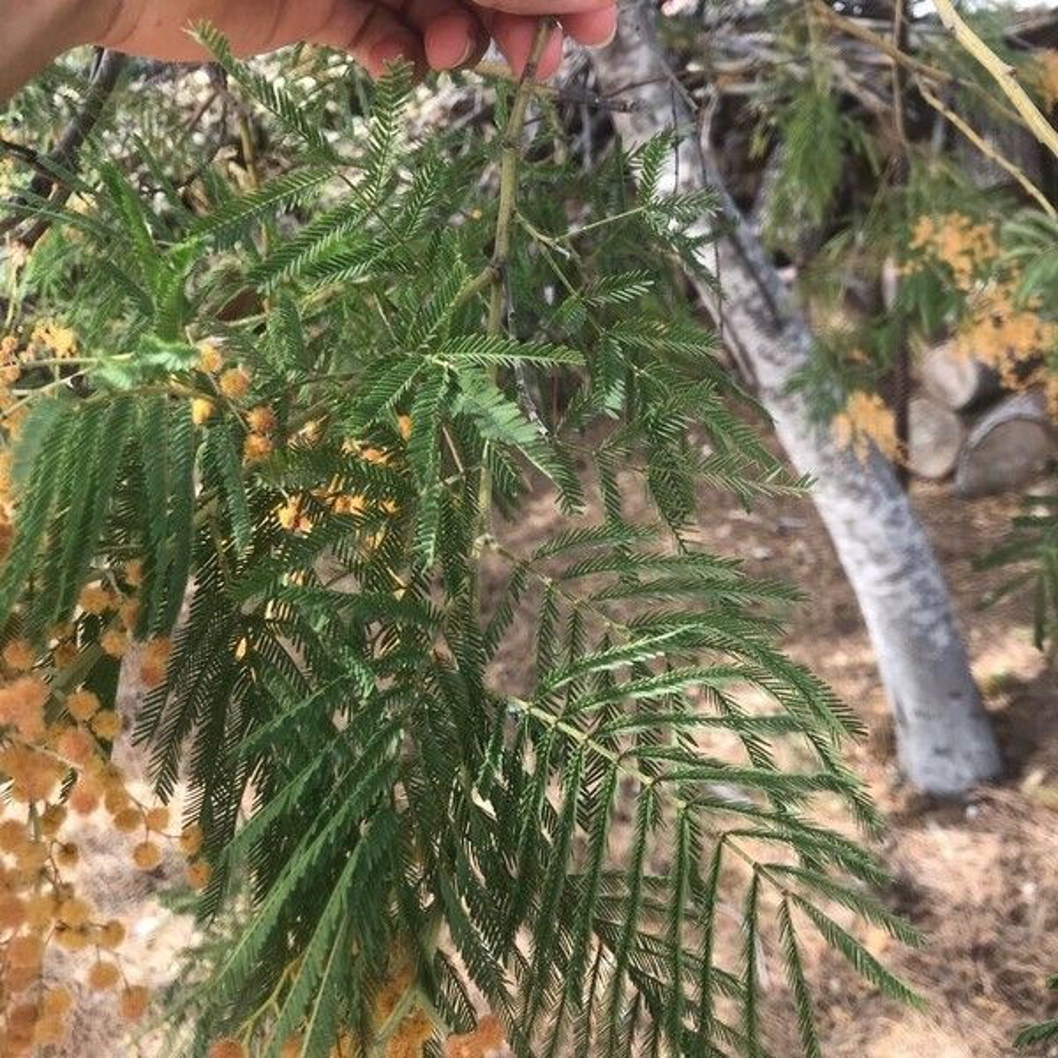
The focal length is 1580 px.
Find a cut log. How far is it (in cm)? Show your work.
Position in the image: (1005, 447)
Edges: (961, 494), (1044, 402)
Span in the image = √((1044 − 961)² + (494 − 402)²) = 124 px
True span ≈ 22.0 cm
Distance from the camera = focal length × true span ÷ span in the image = 1580 × 22.0 ÷ 124 = 280.3 cm
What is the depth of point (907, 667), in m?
2.256
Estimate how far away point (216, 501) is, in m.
1.217
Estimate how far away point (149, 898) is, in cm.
218.9
